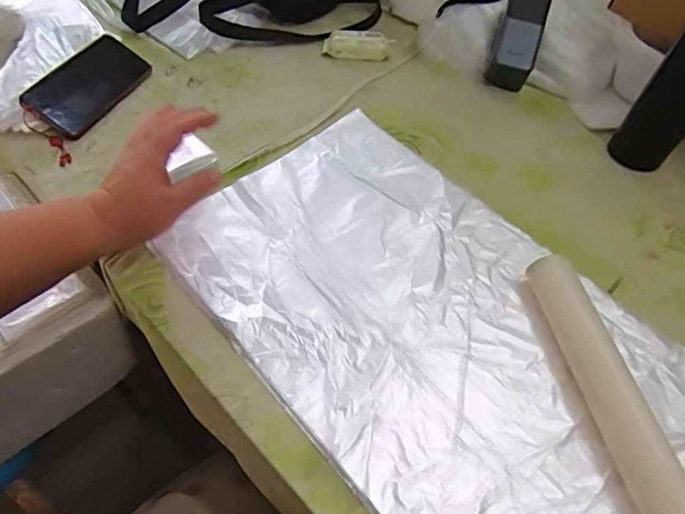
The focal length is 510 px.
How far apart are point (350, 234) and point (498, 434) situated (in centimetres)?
22.8

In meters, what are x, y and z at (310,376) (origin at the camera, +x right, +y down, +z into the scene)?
(-0.028, 0.100, 0.427)

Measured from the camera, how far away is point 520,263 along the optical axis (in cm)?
51.7

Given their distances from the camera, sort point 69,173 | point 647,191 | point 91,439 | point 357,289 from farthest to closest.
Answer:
point 91,439 → point 647,191 → point 69,173 → point 357,289

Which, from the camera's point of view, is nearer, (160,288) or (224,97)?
(160,288)

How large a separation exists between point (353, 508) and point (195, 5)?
679 millimetres

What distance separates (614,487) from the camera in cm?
39.6

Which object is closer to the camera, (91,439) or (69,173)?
(69,173)

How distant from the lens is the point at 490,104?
68.1 centimetres

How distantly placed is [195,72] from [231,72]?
4.8 cm

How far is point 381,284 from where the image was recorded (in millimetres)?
485

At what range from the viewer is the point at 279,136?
0.608 metres

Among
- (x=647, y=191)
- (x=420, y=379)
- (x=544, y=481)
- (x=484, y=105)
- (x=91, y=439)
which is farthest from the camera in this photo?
(x=91, y=439)

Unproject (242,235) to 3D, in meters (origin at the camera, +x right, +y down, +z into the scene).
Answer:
(-0.102, -0.022, 0.509)

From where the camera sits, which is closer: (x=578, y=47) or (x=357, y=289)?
(x=357, y=289)

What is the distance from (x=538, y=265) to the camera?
48.3cm

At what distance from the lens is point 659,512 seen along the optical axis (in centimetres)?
38.8

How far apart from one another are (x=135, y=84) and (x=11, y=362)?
1.241ft

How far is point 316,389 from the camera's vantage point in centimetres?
42.0

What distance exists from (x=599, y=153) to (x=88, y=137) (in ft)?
2.035

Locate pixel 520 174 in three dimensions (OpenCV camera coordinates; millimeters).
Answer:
(205, -96, 603)

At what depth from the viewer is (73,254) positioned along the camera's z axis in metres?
0.386

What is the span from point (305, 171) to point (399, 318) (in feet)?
0.683
